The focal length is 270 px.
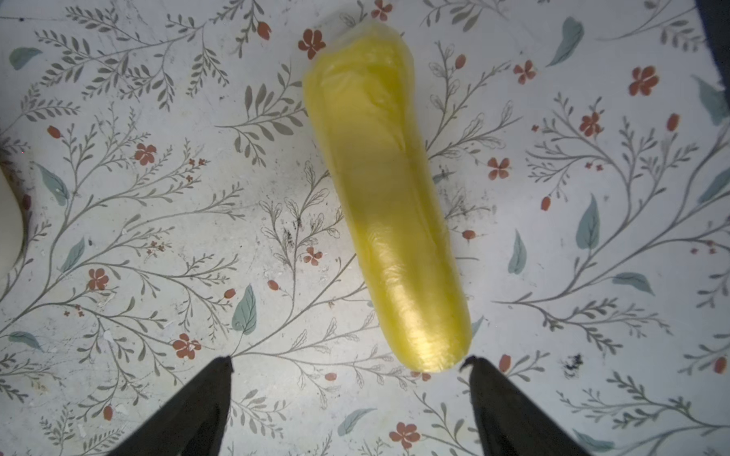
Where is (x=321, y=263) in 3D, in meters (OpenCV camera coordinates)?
(-0.030, 0.022, 0.183)

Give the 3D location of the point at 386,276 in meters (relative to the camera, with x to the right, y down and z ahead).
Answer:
(0.011, 0.023, 0.141)

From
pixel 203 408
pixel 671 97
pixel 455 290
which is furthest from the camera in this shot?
pixel 671 97

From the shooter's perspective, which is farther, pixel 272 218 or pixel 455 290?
pixel 272 218

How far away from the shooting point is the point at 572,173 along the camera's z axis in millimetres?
175

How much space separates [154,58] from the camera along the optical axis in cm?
16.7

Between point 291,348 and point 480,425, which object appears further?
point 291,348

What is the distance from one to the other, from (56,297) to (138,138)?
125mm

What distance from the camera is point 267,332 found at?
0.189m

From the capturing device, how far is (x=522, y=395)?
7.7 cm

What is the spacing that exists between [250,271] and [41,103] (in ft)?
0.576

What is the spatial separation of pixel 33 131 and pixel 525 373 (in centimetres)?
36.7

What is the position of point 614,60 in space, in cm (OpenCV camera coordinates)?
(15.0, -9.4, 16.8)

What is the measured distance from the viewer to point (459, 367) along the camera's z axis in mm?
191

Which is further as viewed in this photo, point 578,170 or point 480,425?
point 578,170

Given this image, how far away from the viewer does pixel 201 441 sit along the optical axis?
0.081m

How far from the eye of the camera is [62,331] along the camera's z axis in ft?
0.622

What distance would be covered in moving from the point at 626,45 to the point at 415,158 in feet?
0.509

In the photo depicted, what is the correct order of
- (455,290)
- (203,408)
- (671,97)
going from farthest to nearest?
(671,97)
(455,290)
(203,408)

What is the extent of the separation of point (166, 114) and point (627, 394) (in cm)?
35.1

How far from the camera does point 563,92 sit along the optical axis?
170 mm

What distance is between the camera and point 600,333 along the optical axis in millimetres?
188

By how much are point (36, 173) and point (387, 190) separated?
242mm
